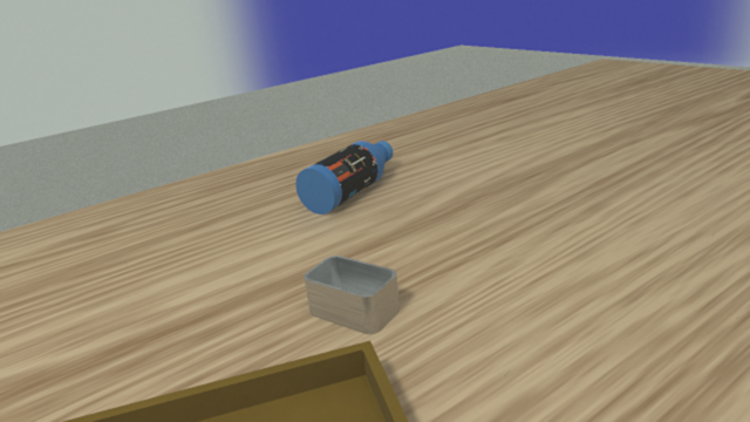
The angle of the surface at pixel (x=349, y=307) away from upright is 0°.
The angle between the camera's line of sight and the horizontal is 24°.
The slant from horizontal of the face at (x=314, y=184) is 90°.
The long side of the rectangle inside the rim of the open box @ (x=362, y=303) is 6.9 centimetres.
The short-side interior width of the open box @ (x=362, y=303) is 4.1 centimetres.
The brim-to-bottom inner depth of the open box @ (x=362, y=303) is 3.4 centimetres.
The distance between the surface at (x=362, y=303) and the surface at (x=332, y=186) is 23.7 centimetres.
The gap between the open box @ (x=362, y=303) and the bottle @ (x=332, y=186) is 16.1 centimetres.
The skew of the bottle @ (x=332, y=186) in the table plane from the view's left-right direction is 57°.
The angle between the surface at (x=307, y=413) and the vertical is 90°.
